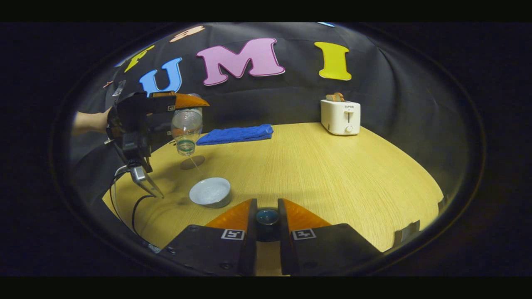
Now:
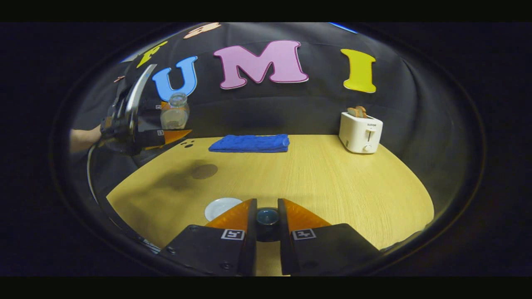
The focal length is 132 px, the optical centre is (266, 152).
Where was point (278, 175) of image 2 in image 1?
[263, 158]
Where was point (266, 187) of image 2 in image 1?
[252, 168]
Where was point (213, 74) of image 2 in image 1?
[197, 73]
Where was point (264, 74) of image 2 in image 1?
[244, 69]
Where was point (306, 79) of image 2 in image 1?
[283, 71]
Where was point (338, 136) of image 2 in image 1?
[320, 123]
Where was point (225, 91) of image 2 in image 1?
[208, 87]
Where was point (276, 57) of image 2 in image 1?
[254, 54]
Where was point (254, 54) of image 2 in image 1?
[234, 52]
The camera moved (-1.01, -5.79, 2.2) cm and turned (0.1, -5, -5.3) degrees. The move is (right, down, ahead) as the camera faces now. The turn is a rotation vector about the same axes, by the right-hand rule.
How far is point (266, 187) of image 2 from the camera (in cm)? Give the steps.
In image 1: (252, 168)
Lens distortion: too large to triangulate
Depth ~ 35.6 cm
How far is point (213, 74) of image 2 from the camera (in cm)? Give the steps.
In image 1: (197, 73)
Lens distortion: too large to triangulate
Depth ~ 48.1 cm
